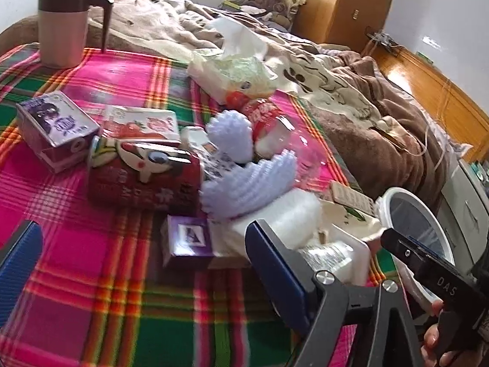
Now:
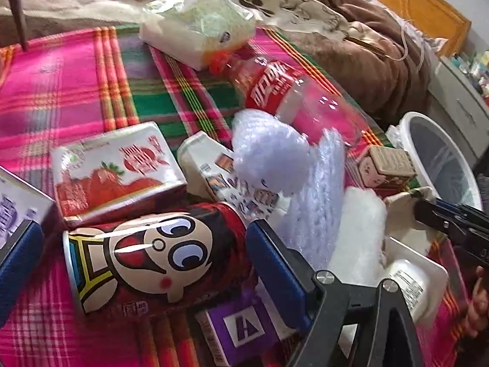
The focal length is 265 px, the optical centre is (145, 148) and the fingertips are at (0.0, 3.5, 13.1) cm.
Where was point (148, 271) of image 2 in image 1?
[133, 155]
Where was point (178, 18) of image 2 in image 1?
[216, 63]
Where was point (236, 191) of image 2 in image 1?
[209, 161]
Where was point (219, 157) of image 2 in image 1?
[206, 143]
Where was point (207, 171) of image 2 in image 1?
[193, 145]
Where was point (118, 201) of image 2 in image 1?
[137, 138]
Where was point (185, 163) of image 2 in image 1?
[183, 137]
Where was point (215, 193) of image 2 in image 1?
[194, 154]
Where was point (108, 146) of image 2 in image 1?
[141, 114]
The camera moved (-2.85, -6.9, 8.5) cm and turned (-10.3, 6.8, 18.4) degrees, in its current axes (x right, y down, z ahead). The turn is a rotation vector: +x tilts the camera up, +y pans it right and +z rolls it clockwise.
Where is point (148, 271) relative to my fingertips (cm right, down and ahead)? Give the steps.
Same point in image 1: (133, 155)
Lens distortion: small
With the camera's turn undone = (133, 155) rotated by (10.3, -6.8, -18.4) degrees = (97, 116)
Parallax in y = 116 − 271 = -155 px
Pixels from centre = 116 − 148 = -32 px
Depth = (focal length × move down − pixels from centre × move ahead) / parallax = (265 × (-6.9) − (-32) × 8.5) / (-155) = (-1828.5 − (-272)) / (-155) = -1556.5 / (-155) = 10.0 cm
Right of the camera ≈ 0.1 cm
Down from the camera ≈ 5.0 cm
From the fingertips = (right, down, depth) − fingertips = (0.1, 5.0, 10.0) − (0.0, 3.5, 13.1) = (0.1, 1.5, -3.1) cm
Between the fingers? maybe
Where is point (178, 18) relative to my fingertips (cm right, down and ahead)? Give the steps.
Same point in image 1: (216, 63)
Lens distortion: noticeable, but triangulation still works here
With the camera's turn undone = (216, 63) rotated by (10.3, -6.8, -18.4) degrees = (148, -5)
Parallax in x = 148 − 178 = -30 px
Pixels from centre = 148 − 145 = 3 px
Depth = (focal length × move right − pixels from centre × move ahead) / parallax = (265 × (-2.85) − 3 × 8.5) / (-30) = (-755.25 − 25.5) / (-30) = -780.75 / (-30) = 26.0 cm
Right of the camera ≈ 3.6 cm
Down from the camera ≈ -14.0 cm
From the fingertips = (right, down, depth) − fingertips = (3.6, -14.0, 26.0) − (0.0, 3.5, 13.1) = (3.6, -17.5, 12.9) cm
Between the fingers? no
